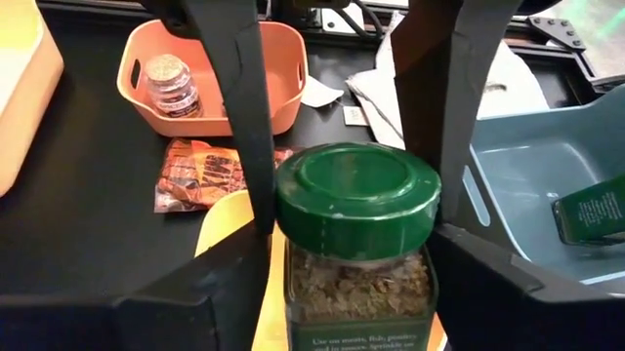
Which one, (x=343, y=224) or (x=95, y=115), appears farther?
(x=95, y=115)

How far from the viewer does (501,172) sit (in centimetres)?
31.7

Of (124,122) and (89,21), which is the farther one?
(89,21)

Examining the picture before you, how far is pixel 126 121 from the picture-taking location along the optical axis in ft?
1.01

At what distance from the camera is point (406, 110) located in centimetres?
11.1

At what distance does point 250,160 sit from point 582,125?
37.5 centimetres

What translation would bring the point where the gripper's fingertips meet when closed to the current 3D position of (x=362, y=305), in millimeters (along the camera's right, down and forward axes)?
(2, 15, -28)

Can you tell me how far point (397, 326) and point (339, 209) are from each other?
37 millimetres

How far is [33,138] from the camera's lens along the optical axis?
0.29 meters

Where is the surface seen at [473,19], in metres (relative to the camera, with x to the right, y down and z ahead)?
(0.042, -0.041, 0.083)

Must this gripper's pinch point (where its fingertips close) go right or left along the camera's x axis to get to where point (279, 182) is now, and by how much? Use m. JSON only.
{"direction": "left", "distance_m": 0.020}

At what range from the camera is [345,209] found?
74 millimetres

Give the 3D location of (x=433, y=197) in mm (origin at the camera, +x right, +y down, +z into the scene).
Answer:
(30, 5, 79)

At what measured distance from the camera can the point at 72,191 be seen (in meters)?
0.27

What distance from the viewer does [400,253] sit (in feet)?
0.25

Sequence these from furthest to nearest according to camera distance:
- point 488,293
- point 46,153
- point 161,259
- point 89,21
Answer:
point 89,21 → point 46,153 → point 161,259 → point 488,293

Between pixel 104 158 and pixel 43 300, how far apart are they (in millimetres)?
299

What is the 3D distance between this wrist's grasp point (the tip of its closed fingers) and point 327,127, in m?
0.23

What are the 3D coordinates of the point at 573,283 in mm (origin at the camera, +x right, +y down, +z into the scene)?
(50, 21, 60)

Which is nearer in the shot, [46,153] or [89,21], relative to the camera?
[46,153]

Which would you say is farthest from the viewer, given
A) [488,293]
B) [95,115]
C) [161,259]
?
[95,115]

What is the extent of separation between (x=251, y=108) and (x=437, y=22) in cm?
6.0

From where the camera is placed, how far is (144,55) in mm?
291

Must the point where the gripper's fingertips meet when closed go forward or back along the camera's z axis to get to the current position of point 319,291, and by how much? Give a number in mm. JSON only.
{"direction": "back", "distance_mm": 27}

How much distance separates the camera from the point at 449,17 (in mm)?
86

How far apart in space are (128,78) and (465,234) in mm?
284

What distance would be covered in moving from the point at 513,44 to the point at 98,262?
50.6cm
